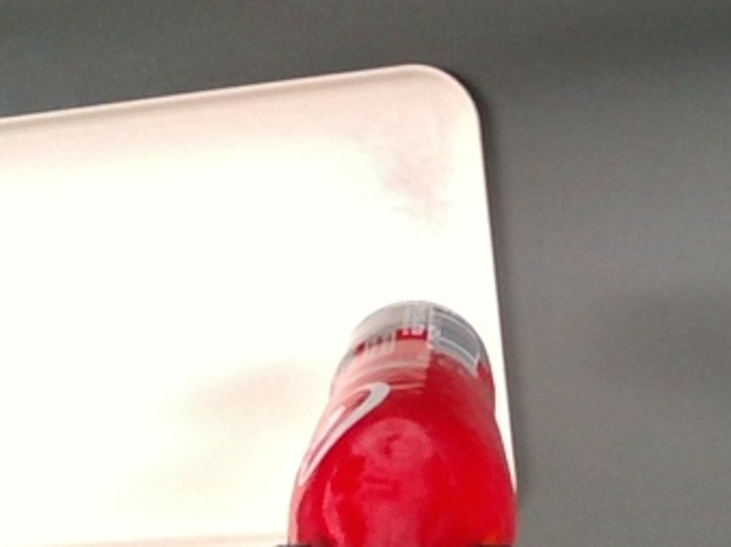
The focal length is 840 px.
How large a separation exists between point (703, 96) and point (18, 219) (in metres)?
0.387

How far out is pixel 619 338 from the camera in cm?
44.9

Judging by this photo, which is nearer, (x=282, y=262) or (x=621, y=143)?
(x=621, y=143)

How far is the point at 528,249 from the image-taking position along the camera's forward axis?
0.452 metres

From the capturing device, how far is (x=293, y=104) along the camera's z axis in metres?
0.462

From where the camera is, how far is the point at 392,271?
1.521 feet

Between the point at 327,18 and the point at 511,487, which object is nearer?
the point at 511,487

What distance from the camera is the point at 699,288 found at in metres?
0.440

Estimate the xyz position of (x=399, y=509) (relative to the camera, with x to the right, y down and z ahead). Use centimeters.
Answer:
(0.6, 4.2, 14.8)

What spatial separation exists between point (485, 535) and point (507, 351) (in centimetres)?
31.1

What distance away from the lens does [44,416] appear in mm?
507

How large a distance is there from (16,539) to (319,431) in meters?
0.412

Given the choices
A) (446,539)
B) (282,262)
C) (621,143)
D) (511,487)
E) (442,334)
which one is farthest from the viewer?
(282,262)

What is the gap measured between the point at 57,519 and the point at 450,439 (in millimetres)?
420

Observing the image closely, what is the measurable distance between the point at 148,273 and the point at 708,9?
13.26 inches

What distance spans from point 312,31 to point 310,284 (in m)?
0.137

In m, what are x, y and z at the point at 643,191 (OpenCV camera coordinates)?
(0.149, -0.044, 0.439)

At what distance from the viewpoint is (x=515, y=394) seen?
462mm

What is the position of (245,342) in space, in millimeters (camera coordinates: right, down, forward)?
(-68, 40, 482)

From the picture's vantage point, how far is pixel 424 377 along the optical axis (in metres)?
0.189

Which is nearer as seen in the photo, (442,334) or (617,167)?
(442,334)

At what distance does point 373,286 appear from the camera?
1.530 ft

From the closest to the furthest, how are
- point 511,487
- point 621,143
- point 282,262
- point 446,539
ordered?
point 446,539 → point 511,487 → point 621,143 → point 282,262
